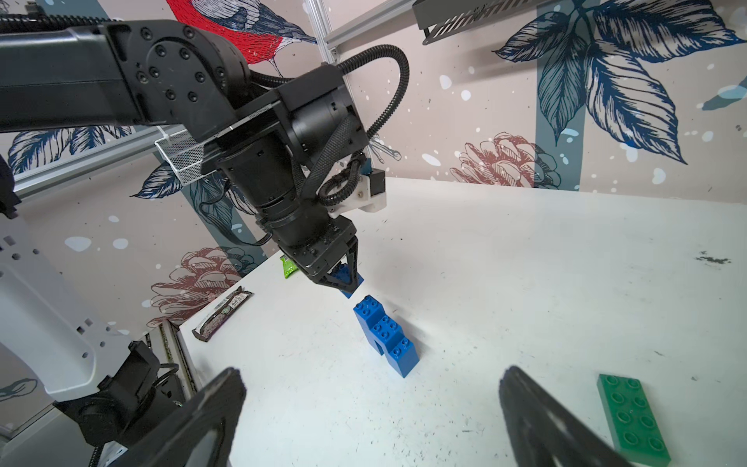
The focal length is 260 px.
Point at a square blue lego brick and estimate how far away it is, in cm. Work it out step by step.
Position in the image: (403, 359)
Edge pixels: (393, 367), (414, 346)
Span in pixels = √((414 - 393)² + (367 - 346)²) = 30 px
True span ≈ 3.7 cm
Depth = focal length × true span / span in pixels = 260 × 3.7 / 30 = 32.1 cm
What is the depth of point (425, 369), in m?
0.35
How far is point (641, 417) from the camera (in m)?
0.24
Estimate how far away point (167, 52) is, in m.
0.17
